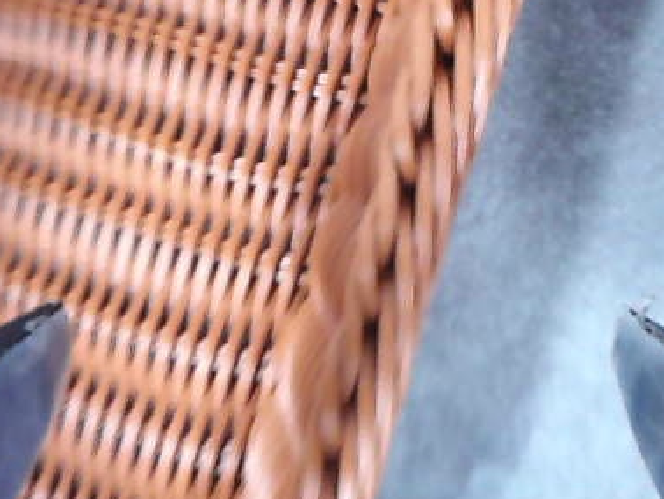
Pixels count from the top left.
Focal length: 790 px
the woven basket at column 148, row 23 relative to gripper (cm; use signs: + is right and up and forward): -5, 4, 8
